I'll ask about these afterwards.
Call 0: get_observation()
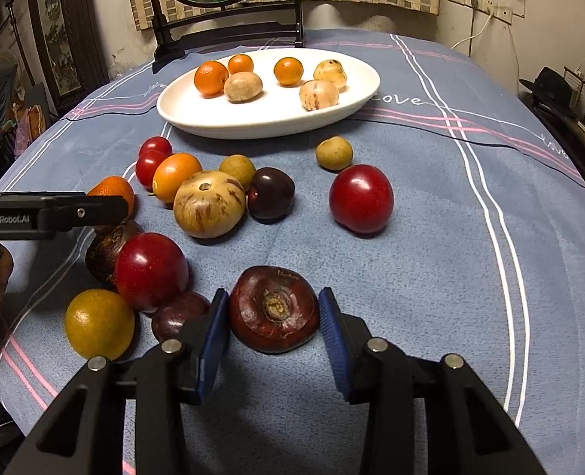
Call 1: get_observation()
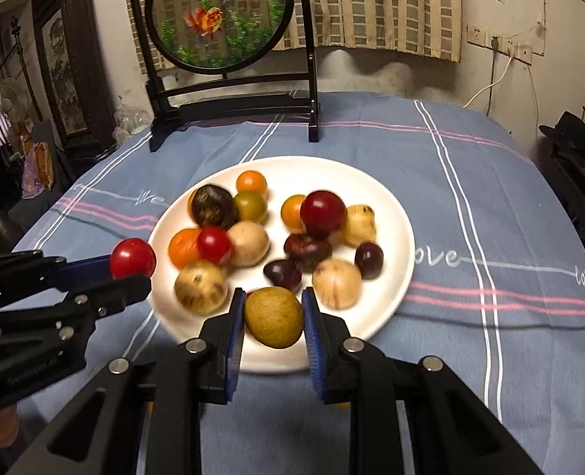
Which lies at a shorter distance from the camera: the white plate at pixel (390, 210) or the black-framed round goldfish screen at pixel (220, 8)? the white plate
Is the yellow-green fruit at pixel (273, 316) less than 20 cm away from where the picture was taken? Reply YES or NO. YES
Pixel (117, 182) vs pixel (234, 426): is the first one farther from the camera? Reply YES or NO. YES
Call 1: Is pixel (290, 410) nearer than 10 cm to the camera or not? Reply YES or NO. NO
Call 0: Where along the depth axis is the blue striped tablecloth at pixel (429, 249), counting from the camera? about 14.4 cm
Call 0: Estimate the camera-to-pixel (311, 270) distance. about 14.2 cm
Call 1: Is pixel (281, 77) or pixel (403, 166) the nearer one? pixel (403, 166)
